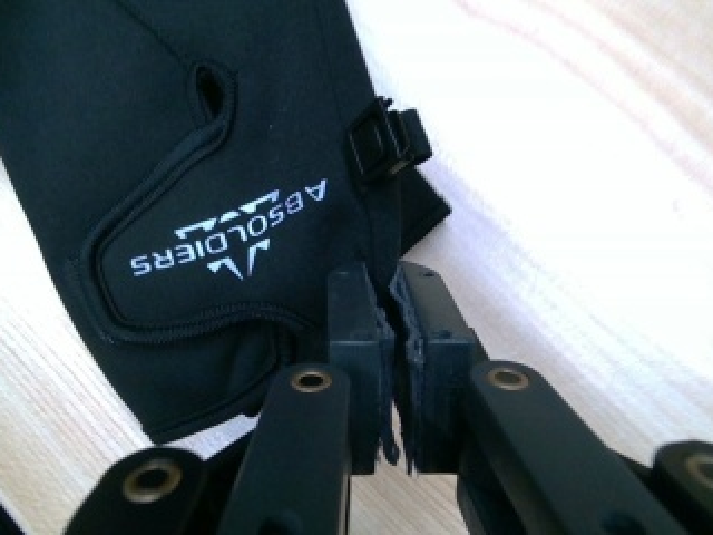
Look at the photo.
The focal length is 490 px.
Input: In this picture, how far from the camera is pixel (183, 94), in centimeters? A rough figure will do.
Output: 11
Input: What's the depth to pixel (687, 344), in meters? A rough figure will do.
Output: 0.15
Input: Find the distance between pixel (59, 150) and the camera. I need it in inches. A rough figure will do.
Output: 4
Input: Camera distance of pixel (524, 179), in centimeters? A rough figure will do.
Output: 16
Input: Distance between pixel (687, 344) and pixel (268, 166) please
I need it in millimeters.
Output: 140
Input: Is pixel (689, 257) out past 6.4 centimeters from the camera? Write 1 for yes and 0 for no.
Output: 1
